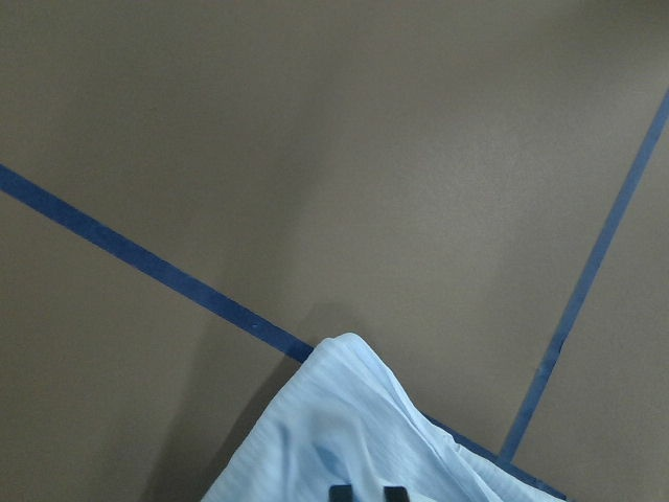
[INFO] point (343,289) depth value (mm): 259
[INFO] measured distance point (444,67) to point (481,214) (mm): 88
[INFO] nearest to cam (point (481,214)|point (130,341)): point (130,341)
